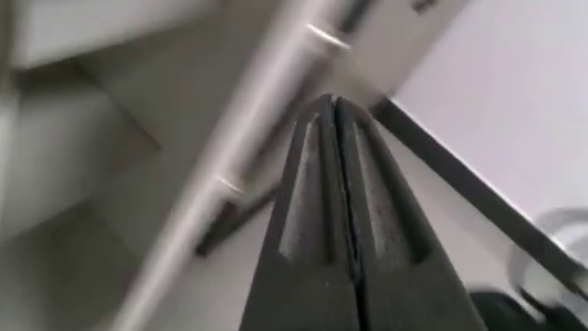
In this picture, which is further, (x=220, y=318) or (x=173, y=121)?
(x=220, y=318)

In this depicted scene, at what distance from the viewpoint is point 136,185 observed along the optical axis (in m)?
0.596

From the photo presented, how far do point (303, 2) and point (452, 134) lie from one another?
1.076 metres

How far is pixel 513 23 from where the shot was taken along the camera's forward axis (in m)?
1.174

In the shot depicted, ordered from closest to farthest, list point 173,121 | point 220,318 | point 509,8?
point 173,121 → point 220,318 → point 509,8

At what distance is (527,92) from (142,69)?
3.392 feet

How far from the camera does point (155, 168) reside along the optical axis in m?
0.568

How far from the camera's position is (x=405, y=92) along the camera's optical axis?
54.93 inches

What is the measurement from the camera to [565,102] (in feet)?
3.901

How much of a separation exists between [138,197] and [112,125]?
93 mm

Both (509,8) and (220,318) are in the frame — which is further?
(509,8)

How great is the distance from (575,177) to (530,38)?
13.81 inches

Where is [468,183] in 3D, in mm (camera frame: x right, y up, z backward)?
(465, -49, -1333)

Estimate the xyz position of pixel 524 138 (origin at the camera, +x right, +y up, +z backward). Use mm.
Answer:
(583, 70, -1251)

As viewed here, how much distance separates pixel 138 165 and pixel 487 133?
40.18 inches

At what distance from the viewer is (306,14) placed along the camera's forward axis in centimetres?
40.2

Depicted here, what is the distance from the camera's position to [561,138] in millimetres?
1201

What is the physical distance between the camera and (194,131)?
1.680ft

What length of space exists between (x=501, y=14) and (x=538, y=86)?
7.83 inches

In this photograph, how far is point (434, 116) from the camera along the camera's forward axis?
4.512 feet

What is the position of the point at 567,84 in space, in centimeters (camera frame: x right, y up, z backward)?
(65.3, 19.4, -117.0)

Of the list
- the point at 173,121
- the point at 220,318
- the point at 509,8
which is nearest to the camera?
the point at 173,121
